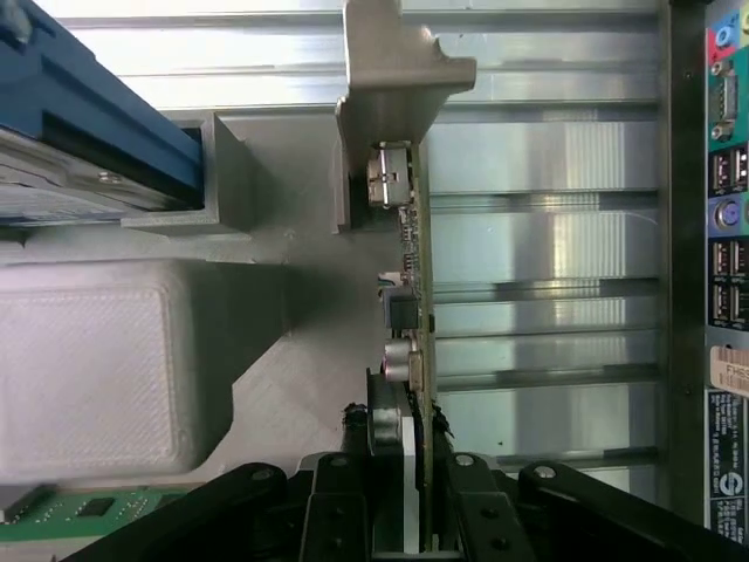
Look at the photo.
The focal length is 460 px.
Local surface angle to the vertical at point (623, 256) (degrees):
90
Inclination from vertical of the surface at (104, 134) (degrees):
1
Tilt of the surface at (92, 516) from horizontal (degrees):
80
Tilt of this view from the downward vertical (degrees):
5
